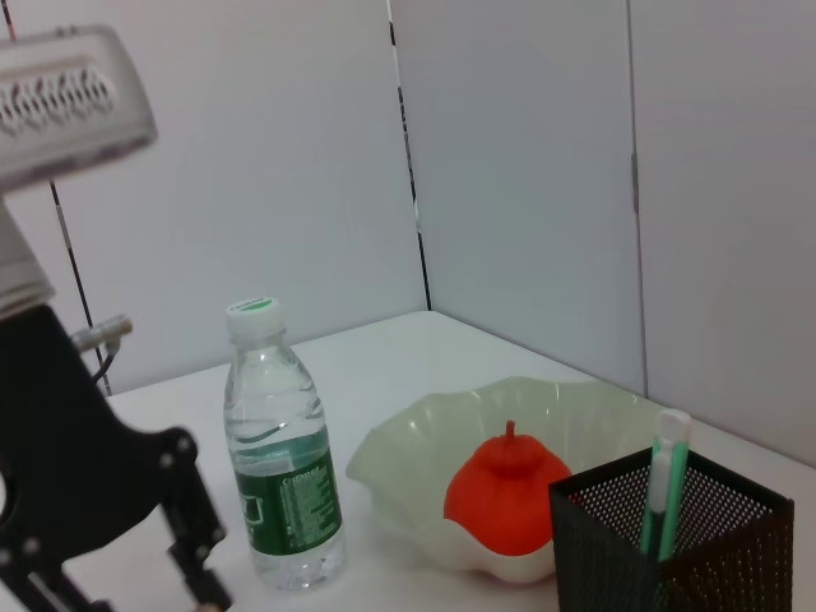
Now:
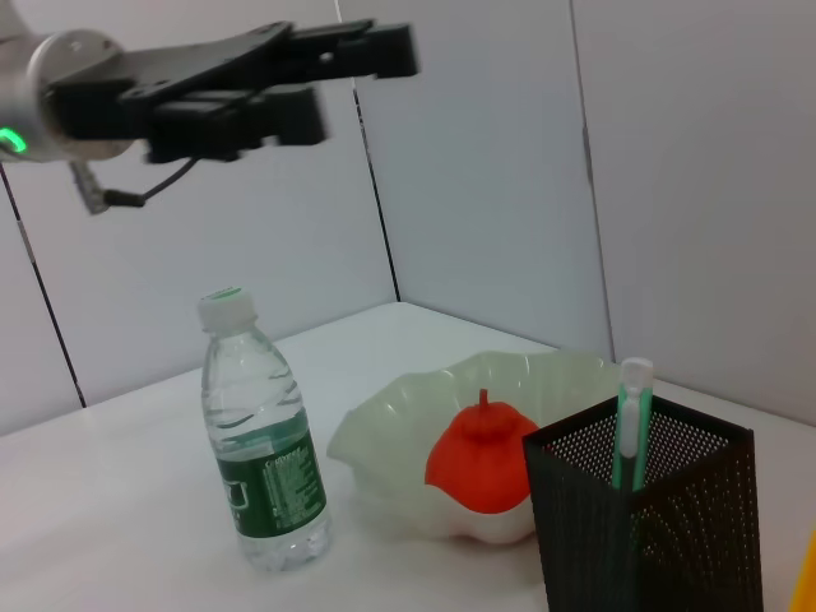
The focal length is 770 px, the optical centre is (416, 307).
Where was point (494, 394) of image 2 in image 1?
[521, 426]
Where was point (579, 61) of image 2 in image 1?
[633, 85]
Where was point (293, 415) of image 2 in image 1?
[314, 431]
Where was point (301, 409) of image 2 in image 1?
[322, 427]
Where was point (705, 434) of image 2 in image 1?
[742, 497]
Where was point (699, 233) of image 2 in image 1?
[747, 273]
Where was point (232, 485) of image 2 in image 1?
[248, 499]
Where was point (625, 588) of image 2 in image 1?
out of view
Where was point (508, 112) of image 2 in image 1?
[555, 131]
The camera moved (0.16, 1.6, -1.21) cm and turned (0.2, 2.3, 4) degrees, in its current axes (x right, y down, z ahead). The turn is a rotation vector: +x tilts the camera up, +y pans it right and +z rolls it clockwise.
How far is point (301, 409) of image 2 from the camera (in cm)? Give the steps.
Match in image 1: (322, 427)
Lens distortion: small
With the camera's turn undone = (322, 427) rotated by (-0.2, -2.3, -4) degrees = (299, 438)
Disparity in y = 438 − 409 = 29 px
Pixels from centre = 438 − 307 = 131 px
Depth = (focal length × move down − pixels from centre × move ahead) ÷ disparity = (770 × 1.6 − 131 × (-1.21)) ÷ 29 = (1232 − (-158.51)) ÷ 29 = 1390.51 ÷ 29 = 47.9 cm
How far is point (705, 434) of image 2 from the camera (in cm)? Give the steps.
Match in image 1: (742, 497)
Lens distortion: small
With the camera's turn undone = (742, 497) rotated by (-0.2, -2.3, -4) degrees = (719, 475)
Disparity in y = 475 − 434 = 41 px
Pixels from centre = 475 − 307 = 168 px
Depth = (focal length × move down − pixels from centre × move ahead) ÷ disparity = (770 × 1.6 − 168 × (-1.21)) ÷ 41 = (1232 − (-203.28)) ÷ 41 = 1435.28 ÷ 41 = 35.0 cm
